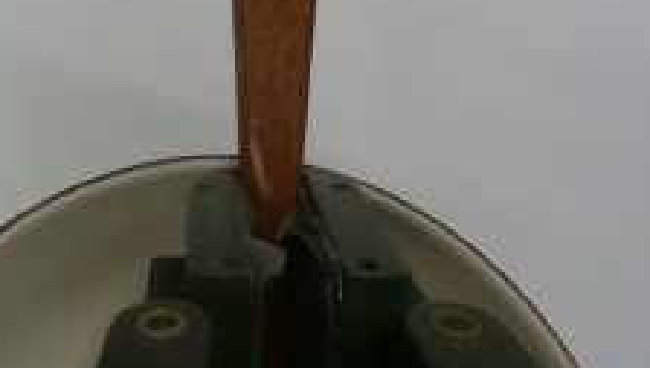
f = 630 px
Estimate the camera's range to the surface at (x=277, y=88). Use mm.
93
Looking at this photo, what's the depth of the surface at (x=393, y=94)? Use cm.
20.1
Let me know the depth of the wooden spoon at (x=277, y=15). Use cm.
8.9
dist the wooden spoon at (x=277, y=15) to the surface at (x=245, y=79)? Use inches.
0.4
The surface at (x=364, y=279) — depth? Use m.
0.076
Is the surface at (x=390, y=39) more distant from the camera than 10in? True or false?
False
